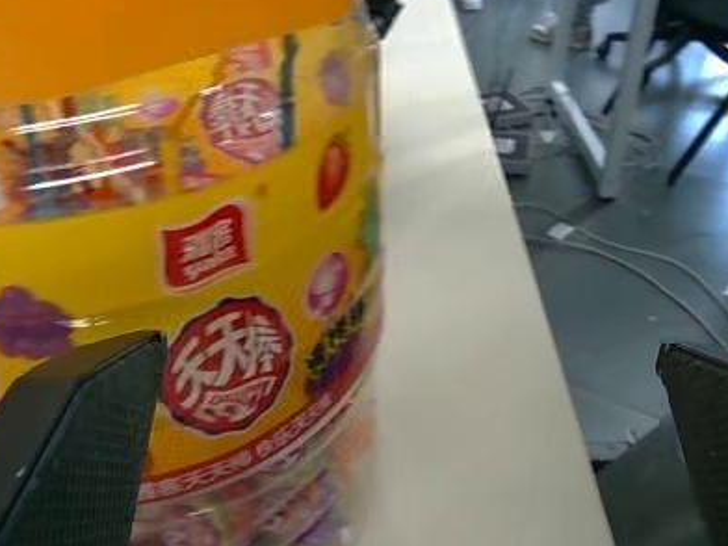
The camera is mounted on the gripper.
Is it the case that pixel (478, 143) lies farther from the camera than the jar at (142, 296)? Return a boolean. true
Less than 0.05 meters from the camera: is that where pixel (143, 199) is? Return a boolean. false
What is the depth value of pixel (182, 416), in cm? It's about 13.1 centimeters away.
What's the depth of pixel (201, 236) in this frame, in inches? It's about 4.6 inches away.
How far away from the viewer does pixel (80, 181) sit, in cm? Roughly 10.6 centimeters.
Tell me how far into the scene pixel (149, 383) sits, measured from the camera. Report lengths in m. The camera is 0.092 meters from pixel (149, 383).
